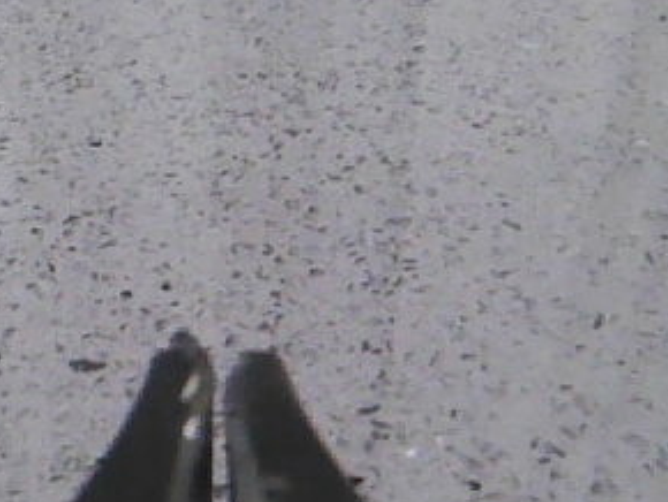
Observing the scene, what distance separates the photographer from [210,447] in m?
0.094

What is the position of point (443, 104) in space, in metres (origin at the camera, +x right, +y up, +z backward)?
(0.025, 0.034, -0.262)

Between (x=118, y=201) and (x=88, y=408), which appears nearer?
(x=88, y=408)

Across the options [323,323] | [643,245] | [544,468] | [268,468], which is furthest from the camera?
[643,245]

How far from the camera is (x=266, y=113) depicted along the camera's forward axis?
256mm

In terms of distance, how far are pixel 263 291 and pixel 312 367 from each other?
0.021 m

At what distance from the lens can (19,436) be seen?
18.1 centimetres

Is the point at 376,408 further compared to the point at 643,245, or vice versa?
the point at 643,245

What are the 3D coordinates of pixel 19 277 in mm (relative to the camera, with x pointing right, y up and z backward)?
(-59, -5, -209)

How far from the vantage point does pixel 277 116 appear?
0.255 meters

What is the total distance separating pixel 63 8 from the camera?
0.291 metres

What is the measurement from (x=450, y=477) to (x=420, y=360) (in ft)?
0.080

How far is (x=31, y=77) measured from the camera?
0.264 meters

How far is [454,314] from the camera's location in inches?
8.21

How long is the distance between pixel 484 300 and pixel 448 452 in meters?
0.037

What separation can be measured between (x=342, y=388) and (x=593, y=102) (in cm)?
10.9

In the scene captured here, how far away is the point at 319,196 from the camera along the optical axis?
0.233m

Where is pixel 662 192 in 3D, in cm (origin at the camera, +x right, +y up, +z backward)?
(6.7, 1.3, -24.0)

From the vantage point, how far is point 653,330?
0.209 m

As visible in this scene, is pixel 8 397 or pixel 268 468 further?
pixel 8 397

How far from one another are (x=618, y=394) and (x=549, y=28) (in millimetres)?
124

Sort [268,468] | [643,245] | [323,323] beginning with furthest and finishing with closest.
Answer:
[643,245]
[323,323]
[268,468]

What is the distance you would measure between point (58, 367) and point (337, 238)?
61mm
